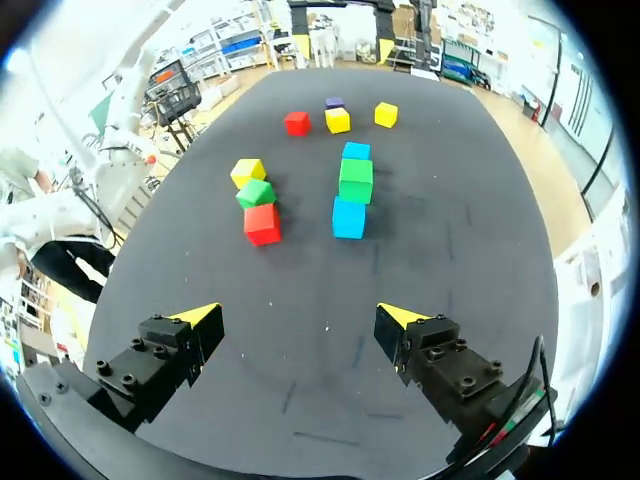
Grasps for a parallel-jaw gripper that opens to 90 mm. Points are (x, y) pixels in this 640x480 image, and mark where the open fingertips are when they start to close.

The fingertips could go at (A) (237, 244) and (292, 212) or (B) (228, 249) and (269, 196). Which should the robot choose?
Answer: A

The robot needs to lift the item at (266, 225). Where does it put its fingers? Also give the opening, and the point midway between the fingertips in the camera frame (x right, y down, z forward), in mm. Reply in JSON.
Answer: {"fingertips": [[243, 233], [289, 224]], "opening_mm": 53, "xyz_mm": [-43, -4, 224]}

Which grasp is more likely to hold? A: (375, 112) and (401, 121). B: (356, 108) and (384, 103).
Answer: A

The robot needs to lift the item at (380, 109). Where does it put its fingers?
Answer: [[372, 114], [400, 123]]

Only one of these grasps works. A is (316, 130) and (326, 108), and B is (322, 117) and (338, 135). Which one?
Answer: B

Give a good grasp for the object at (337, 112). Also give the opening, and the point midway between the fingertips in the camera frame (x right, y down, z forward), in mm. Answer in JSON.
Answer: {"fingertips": [[321, 127], [353, 122]], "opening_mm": 55, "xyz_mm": [52, -176, 310]}

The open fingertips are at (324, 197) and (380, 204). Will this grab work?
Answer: Yes

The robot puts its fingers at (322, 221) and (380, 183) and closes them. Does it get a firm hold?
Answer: Yes

